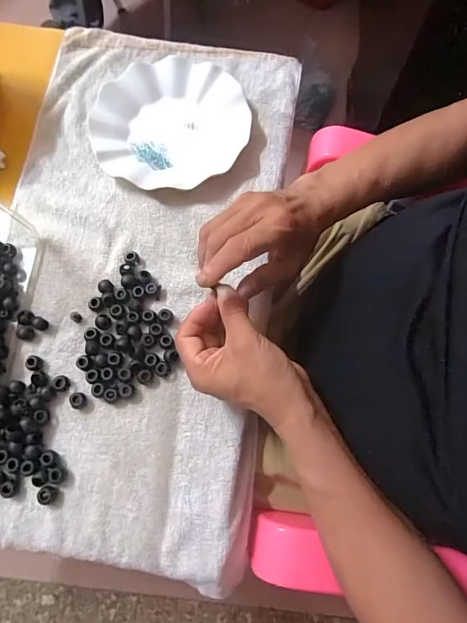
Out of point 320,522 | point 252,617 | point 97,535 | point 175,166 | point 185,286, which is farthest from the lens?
point 252,617

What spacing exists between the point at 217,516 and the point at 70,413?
0.552ft

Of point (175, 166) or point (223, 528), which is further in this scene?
point (175, 166)

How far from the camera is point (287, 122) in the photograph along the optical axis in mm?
487

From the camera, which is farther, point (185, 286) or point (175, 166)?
point (175, 166)

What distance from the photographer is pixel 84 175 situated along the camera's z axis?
1.506 ft

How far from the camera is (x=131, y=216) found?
1.459ft

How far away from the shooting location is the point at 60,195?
1.469 ft

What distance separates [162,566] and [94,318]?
0.785 ft

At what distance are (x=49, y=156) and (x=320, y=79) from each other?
0.845 m

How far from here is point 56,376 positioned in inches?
15.30

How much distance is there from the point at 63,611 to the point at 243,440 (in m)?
0.672

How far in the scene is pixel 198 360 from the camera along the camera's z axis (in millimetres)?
332

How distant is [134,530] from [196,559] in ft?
0.196

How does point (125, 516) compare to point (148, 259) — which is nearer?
point (125, 516)

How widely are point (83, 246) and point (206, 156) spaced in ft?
0.581

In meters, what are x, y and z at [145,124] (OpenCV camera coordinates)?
(-0.104, -0.222, 0.466)

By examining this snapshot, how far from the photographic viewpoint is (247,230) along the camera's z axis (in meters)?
0.314

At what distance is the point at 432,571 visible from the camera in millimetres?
301

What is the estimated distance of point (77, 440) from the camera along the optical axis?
371 millimetres

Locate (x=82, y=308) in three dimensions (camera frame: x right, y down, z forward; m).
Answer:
(-0.159, -0.004, 0.413)

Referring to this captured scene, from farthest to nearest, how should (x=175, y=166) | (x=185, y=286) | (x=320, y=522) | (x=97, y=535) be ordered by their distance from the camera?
(x=175, y=166) → (x=185, y=286) → (x=97, y=535) → (x=320, y=522)

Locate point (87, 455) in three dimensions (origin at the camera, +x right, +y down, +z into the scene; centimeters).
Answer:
(-13.7, 13.5, 36.7)
